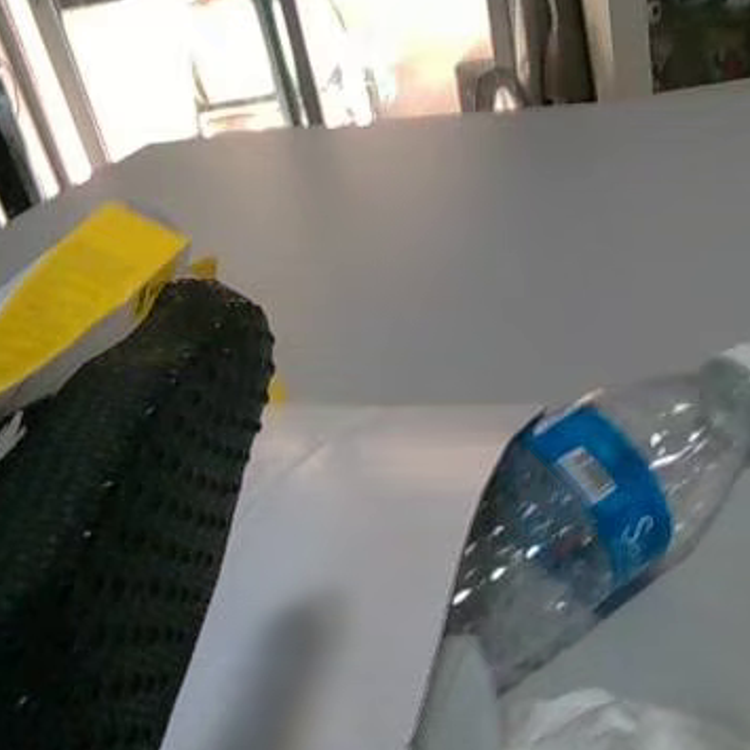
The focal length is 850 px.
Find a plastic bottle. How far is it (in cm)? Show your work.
Pixel: (603, 495)
Endpoints: (549, 413), (668, 567)
Size in pixels = √((668 − 549)² + (567 − 413)²) = 195 px
Real size ≈ 5.2 cm
Distance from the camera = focal length × real size / size in pixels = 850 × 5.2 / 195 = 22.7 cm
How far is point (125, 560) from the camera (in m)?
0.065
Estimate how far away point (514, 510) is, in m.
0.210
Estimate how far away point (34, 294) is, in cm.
25.4
